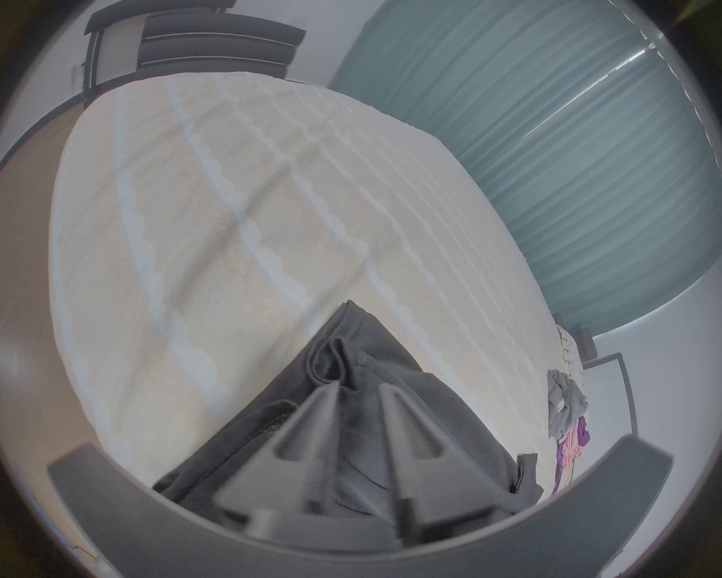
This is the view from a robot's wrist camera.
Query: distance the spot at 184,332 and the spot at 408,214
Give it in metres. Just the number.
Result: 0.291
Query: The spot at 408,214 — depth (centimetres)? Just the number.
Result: 27.7
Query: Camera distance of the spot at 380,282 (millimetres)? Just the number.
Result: 188
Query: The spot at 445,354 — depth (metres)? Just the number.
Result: 0.202
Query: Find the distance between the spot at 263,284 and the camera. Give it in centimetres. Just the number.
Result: 12.7
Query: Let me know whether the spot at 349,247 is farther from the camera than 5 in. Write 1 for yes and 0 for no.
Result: 1
